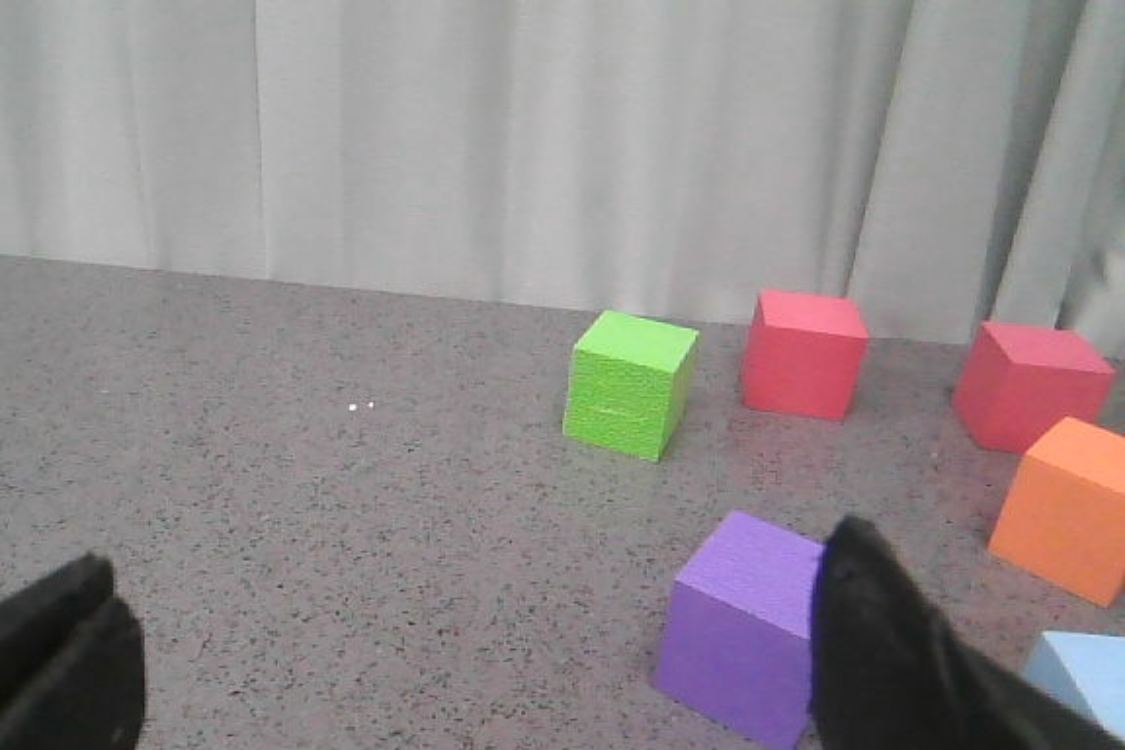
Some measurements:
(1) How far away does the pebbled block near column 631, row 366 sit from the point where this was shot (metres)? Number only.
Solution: 0.534
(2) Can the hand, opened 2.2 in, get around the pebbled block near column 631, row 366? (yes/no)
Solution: no
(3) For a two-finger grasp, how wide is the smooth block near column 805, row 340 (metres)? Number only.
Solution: 0.068
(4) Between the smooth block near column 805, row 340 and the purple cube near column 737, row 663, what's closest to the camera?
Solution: purple cube
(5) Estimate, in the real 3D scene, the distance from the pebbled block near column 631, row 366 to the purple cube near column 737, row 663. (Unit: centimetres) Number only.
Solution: 20.7
